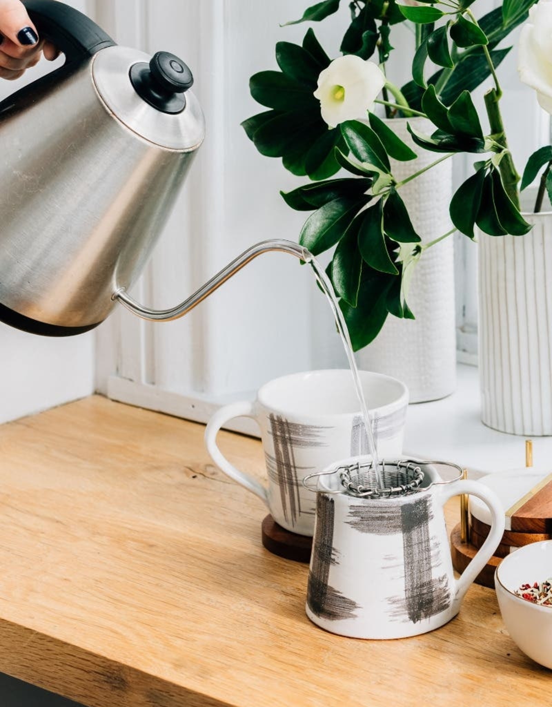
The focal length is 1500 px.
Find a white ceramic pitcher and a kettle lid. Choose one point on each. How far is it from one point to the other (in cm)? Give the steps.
White ceramic pitcher: at (388, 557), depth ≈ 88.5 cm
Kettle lid: at (150, 95), depth ≈ 90.0 cm
Difference across the image ≈ 31.0 cm
Depth difference = 90.0 - 88.5 = 1.5 cm
Straight-line distance = √(difference across the image² + depth difference²) = √(31.0² + 1.5²) = 31.0 cm
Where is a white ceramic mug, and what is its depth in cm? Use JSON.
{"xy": [311, 433], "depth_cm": 97.0}
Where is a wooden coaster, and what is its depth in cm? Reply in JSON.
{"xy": [509, 534], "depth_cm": 95.1}
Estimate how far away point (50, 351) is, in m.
1.339
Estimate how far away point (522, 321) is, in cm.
115.4
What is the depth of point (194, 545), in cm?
103.3
